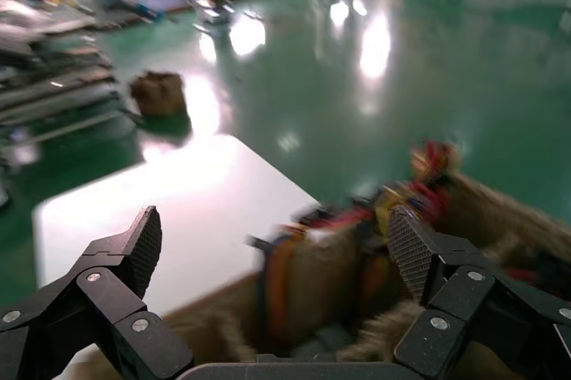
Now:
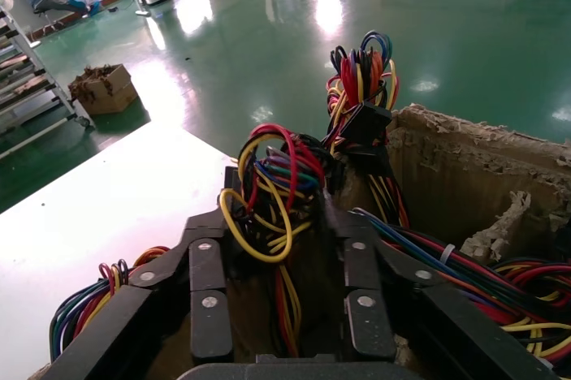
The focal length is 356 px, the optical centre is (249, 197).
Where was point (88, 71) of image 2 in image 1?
[148, 74]
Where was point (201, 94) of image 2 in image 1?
[240, 114]
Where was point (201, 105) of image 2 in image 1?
[239, 124]
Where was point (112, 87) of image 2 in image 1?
[166, 92]
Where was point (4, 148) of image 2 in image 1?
[54, 126]
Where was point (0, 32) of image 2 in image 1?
[83, 26]
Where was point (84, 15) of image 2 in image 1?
[150, 21]
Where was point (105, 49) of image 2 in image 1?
[161, 54]
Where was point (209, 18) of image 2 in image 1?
[263, 45]
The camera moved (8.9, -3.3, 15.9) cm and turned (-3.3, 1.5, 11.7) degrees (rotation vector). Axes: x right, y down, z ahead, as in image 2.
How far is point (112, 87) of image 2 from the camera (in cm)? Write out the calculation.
Same point in image 1: (166, 92)
Lens distortion: small
With the camera's turn undone = (166, 92) rotated by (3.3, -1.5, -11.7) degrees = (132, 89)
Shift in x = 132 - 112 = 20 px
Pixels from centre = 132 - 249 = -117 px
Depth = (focal length × move right - pixels from centre × move ahead) / shift = (356 × 8.9 - (-117) × 15.9) / 20 = (3168.4 - (-1860.3)) / 20 = 5028.7 / 20 = 251.4 cm
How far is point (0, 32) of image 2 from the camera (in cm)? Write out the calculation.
Same point in image 1: (83, 26)
Lens distortion: small
With the camera's turn undone = (83, 26) rotated by (3.3, -1.5, -11.7) degrees = (32, 38)
Shift in x = 32 - 0 = 32 px
Pixels from centre = 32 - 249 = -217 px
Depth = (focal length × move right - pixels from centre × move ahead) / shift = (356 × 8.9 - (-217) × 15.9) / 32 = (3168.4 - (-3450.3)) / 32 = 6618.7 / 32 = 206.8 cm
